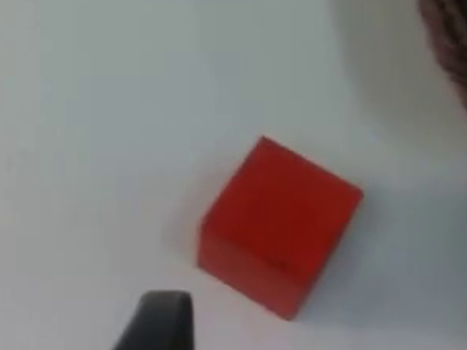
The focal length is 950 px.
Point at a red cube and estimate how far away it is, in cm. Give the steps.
Location: (271, 231)
Edge pixels: (236, 288), (312, 162)
Span in pixels = sqrt((312 - 236)**2 + (288 - 162)**2) = 147 px
Physical span ~ 6.2 cm
Depth = focal length * physical span / span in pixels = 950 * 6.2 / 147 = 40.1 cm
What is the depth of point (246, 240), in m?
0.370
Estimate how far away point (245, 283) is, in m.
0.395
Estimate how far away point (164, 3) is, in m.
0.484
